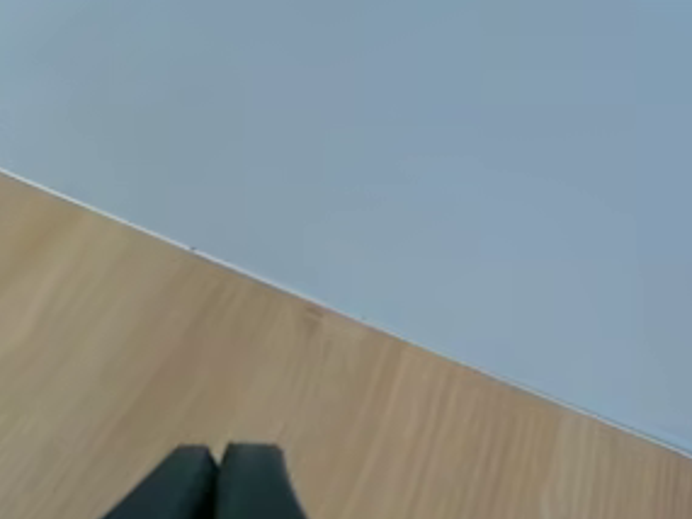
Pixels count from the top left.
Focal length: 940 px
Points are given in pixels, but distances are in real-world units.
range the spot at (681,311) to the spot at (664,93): 10.5 cm
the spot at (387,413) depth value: 44.1 cm
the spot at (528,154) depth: 38.3 cm
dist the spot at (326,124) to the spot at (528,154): 8.8 cm
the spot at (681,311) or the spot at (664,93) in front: The spot at (664,93)
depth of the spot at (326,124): 40.9 cm
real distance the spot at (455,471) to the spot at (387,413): 4.1 cm
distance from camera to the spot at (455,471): 42.5 cm
